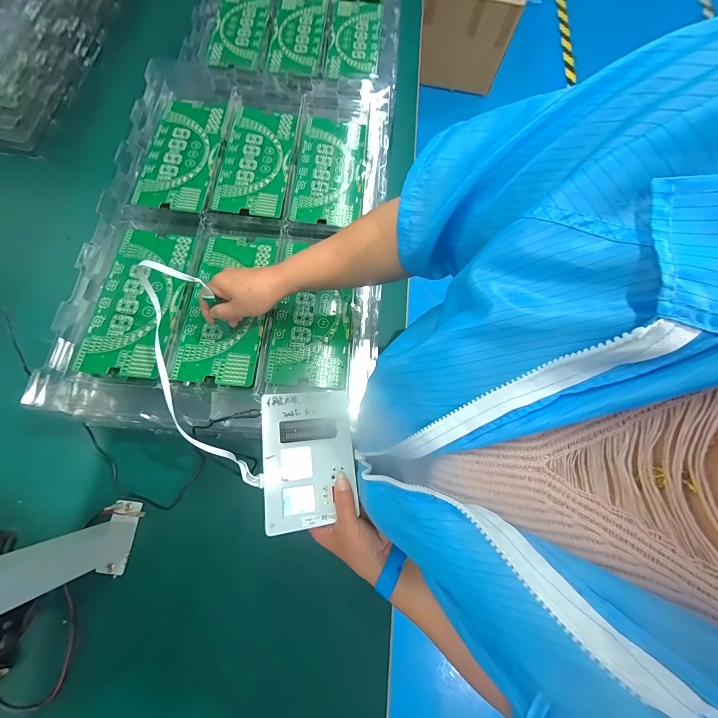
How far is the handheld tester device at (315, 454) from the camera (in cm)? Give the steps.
Endpoints: (300, 392), (310, 528)
True size ≈ 16.6 cm
Size in the image = √((310 - 300)² + (528 - 392)²) = 136 px
Focal length ≈ 310 px
Depth = focal length · true size / size in the image = 310 · 16.6 / 136 = 37.8 cm
